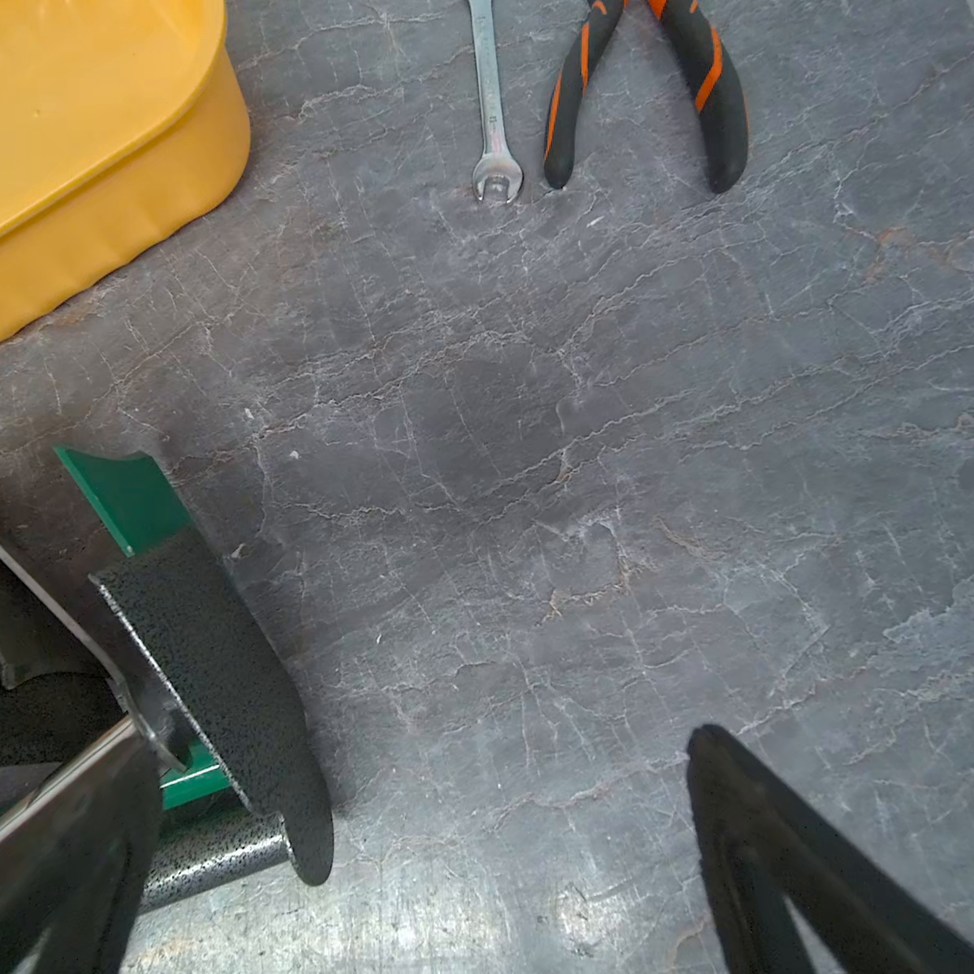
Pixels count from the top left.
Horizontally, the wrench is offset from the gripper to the right.
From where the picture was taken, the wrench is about 26.8 cm away.
